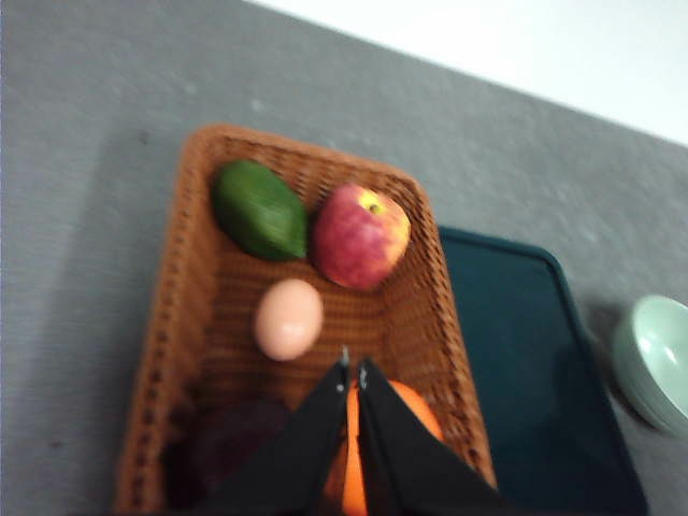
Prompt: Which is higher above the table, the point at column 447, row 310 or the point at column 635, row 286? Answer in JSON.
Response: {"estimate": "point at column 447, row 310"}

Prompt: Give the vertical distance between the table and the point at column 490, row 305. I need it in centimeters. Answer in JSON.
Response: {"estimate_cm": 0.0}

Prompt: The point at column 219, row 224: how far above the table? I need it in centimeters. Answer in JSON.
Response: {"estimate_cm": 1.8}

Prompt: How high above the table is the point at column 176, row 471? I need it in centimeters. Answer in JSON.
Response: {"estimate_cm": 4.8}

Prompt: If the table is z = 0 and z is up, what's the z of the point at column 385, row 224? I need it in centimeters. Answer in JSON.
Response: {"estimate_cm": 8.2}

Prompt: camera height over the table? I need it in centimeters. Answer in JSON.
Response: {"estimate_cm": 31.3}

